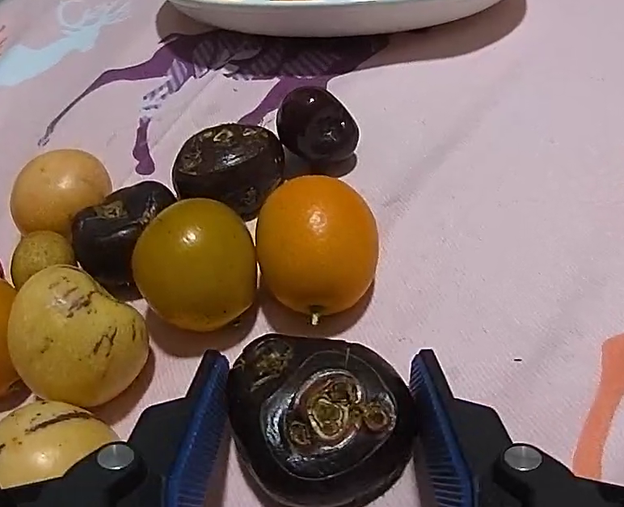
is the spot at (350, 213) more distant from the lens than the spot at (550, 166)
No.
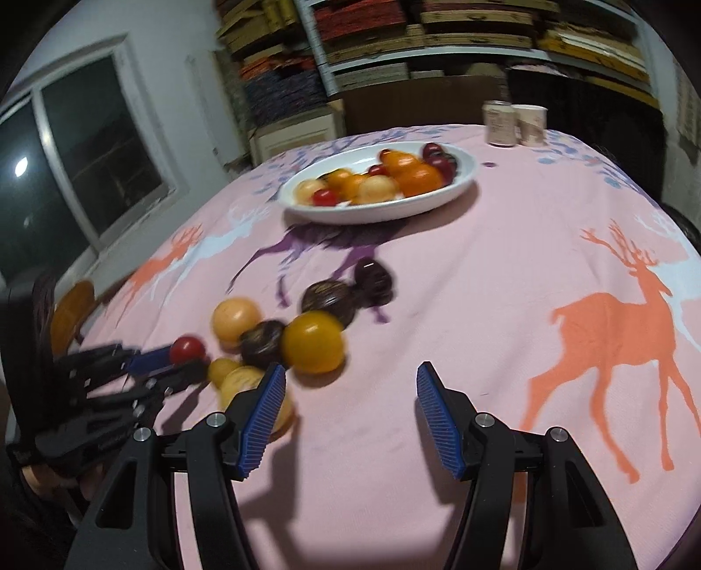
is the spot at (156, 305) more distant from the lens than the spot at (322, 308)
Yes.
